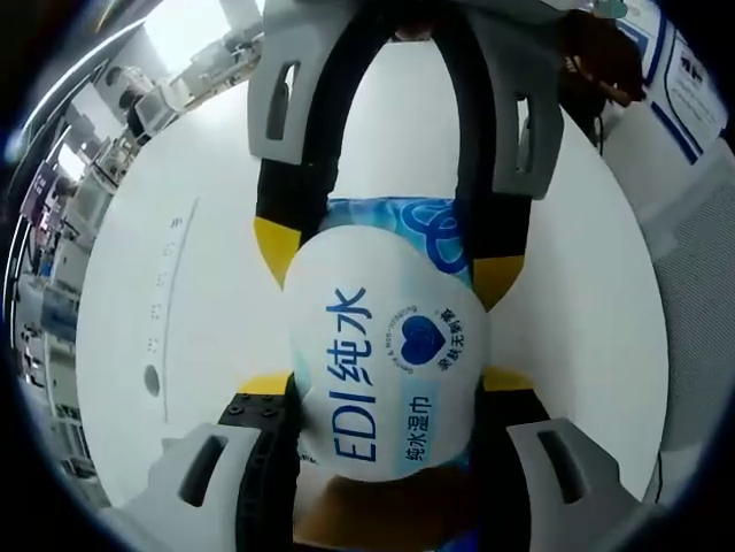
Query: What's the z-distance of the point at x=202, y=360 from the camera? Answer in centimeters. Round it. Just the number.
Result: 17
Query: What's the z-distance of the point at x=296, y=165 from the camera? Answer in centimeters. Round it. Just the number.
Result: 7
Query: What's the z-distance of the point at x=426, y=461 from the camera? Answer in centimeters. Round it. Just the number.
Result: 7
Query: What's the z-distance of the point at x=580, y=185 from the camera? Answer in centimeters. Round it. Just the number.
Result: 19
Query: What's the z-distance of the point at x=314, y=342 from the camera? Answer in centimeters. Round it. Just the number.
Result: 9
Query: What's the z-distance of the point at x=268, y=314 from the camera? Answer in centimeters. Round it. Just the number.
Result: 18
